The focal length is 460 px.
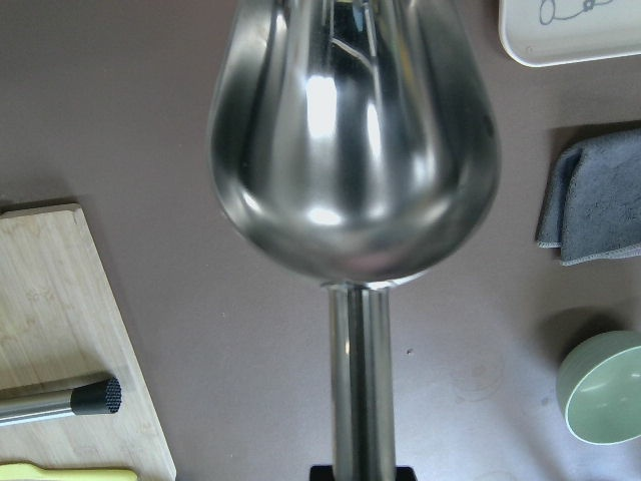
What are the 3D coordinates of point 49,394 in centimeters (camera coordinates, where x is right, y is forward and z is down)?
(-24.8, 42.1, 14.1)

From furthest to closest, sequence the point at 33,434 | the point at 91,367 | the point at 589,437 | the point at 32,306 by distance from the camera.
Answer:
the point at 589,437 → the point at 33,434 → the point at 91,367 → the point at 32,306

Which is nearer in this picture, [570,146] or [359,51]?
[359,51]

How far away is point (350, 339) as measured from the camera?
0.11 m

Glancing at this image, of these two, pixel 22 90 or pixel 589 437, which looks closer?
pixel 22 90

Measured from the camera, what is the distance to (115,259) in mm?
402

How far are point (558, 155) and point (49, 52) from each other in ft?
1.35

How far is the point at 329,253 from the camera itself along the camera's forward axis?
0.11m

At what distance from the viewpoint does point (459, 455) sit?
1.829 ft

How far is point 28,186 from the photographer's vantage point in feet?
1.21

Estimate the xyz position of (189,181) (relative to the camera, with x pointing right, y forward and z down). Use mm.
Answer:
(-108, 379, -47)

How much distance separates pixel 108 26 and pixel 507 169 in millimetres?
334

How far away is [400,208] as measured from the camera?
0.11m

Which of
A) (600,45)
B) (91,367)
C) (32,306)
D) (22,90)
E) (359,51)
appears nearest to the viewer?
(359,51)

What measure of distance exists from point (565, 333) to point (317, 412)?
0.28 m

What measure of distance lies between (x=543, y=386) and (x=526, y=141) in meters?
0.29

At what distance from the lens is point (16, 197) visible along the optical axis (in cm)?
37.0

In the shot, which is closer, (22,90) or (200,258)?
(22,90)

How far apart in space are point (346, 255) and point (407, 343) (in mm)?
385

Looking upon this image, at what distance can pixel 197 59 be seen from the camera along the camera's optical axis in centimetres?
34.1

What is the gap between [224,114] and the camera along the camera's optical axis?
0.409 feet

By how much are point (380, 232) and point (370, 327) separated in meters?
0.02

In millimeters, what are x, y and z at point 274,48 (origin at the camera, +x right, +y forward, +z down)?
(-11, 113, -47)
